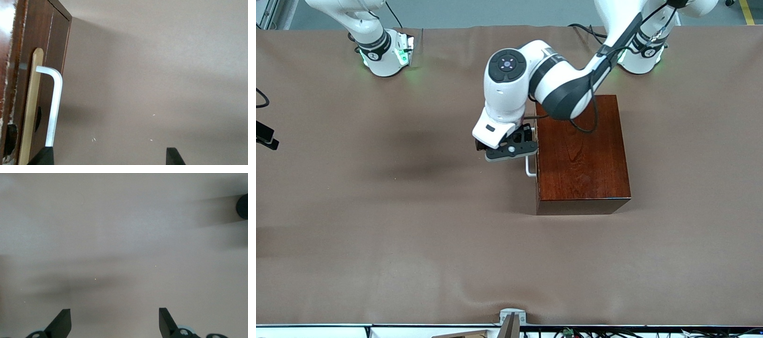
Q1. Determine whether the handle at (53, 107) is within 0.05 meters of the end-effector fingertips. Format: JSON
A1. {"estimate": false}

